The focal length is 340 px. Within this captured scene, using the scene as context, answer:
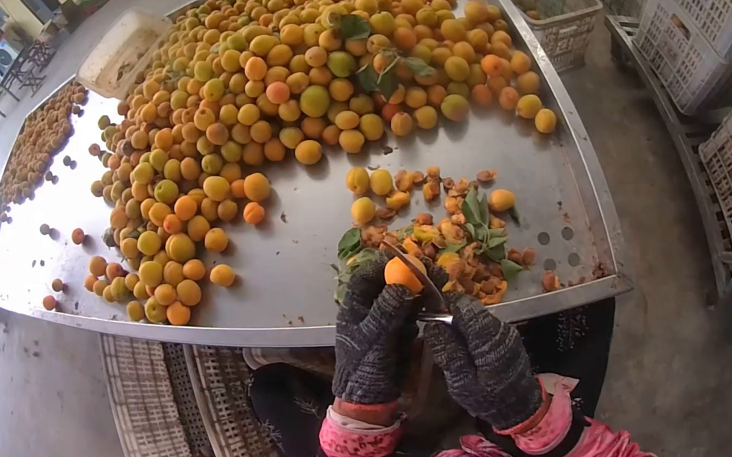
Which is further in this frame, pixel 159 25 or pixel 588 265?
pixel 159 25

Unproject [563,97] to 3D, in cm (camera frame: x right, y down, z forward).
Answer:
(31.6, -19.8, 43.6)

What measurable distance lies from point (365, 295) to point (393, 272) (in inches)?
1.65

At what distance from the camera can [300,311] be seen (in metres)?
0.476

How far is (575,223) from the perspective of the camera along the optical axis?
430 mm

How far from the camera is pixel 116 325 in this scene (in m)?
0.460

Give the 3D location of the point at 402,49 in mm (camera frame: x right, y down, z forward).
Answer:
(63, -291, 493)

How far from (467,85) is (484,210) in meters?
0.218

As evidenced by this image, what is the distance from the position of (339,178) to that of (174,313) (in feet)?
1.184

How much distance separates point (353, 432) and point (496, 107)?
53.4 cm

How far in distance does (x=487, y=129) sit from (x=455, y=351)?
1.357ft

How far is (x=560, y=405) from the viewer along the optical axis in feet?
0.782

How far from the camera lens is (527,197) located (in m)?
0.461

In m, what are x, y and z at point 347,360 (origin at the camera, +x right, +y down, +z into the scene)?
(-0.015, 0.110, 0.267)

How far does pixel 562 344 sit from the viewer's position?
1.297 feet

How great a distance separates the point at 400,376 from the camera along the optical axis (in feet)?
0.953

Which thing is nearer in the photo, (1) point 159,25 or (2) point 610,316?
(2) point 610,316

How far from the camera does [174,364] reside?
869mm

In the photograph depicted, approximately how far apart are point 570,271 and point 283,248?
43.0cm

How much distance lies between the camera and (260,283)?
1.669 feet
